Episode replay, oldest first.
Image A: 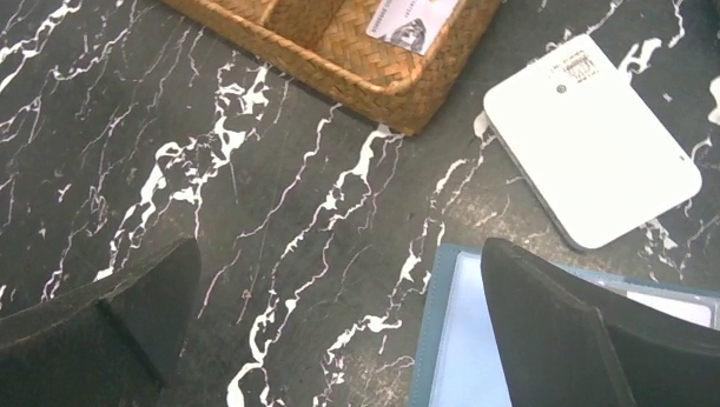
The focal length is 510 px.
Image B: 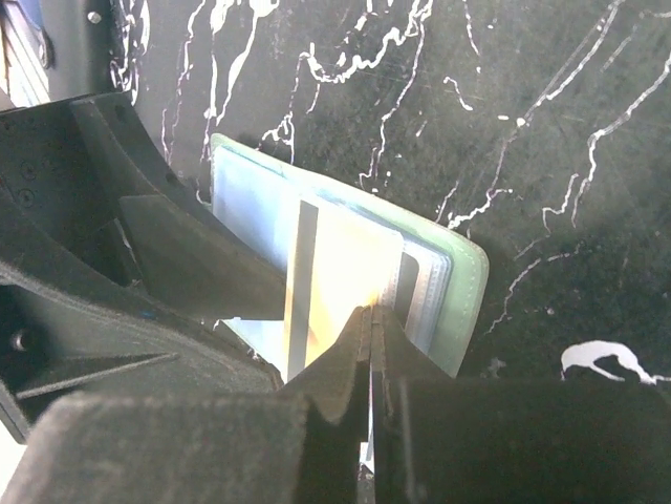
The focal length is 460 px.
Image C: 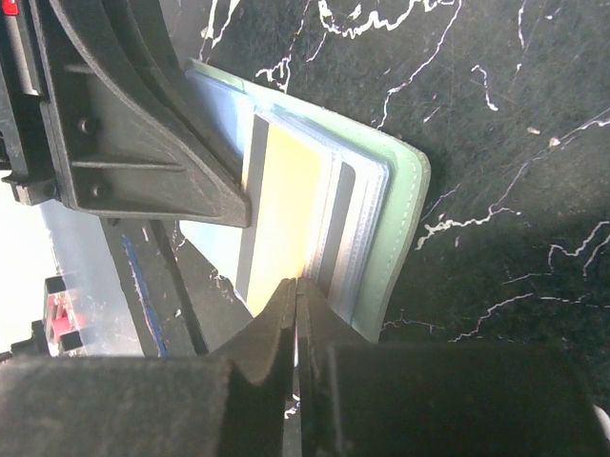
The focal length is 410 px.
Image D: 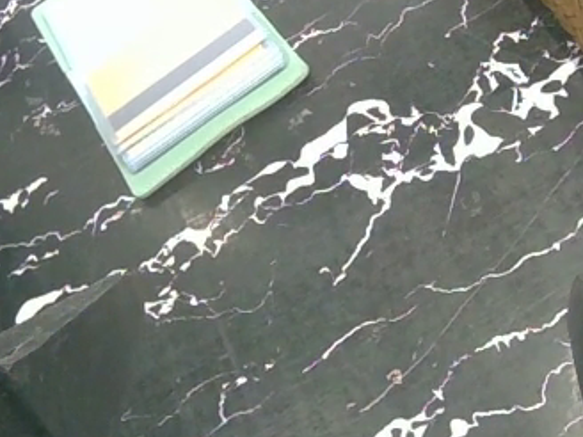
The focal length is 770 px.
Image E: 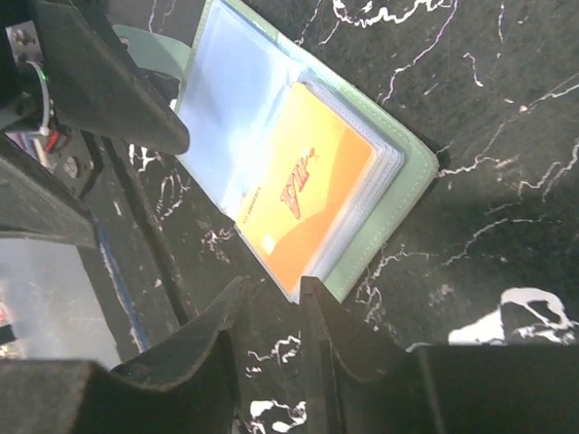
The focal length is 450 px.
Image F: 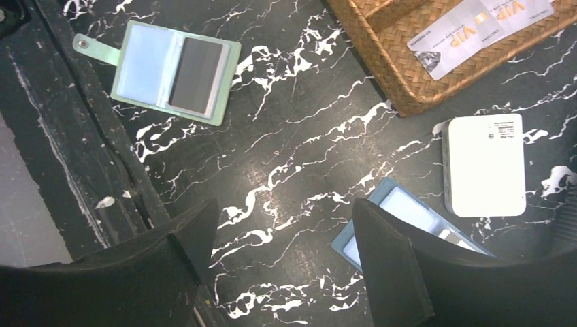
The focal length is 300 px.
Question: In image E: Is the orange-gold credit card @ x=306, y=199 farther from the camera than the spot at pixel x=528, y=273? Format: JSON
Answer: {"answer": true}

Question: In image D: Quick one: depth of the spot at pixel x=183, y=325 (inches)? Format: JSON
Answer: {"answer_in": 13.8}

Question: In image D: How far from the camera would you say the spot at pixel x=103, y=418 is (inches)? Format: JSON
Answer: {"answer_in": 5.2}

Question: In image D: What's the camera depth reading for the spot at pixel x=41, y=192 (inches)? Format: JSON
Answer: {"answer_in": 16.1}

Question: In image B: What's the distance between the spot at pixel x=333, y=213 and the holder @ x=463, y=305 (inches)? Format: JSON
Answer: {"answer_in": 2.3}

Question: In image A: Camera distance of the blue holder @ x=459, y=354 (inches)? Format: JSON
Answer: {"answer_in": 11.0}

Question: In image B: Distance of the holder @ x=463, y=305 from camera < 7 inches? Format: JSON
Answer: {"answer": true}

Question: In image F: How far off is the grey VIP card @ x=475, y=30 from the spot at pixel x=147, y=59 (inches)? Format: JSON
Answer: {"answer_in": 15.2}

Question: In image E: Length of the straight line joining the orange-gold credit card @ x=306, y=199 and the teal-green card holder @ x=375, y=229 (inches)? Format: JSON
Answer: {"answer_in": 1.4}

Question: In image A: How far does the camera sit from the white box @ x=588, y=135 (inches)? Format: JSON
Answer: {"answer_in": 10.7}

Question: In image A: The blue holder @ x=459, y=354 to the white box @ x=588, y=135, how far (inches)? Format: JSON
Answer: {"answer_in": 5.4}

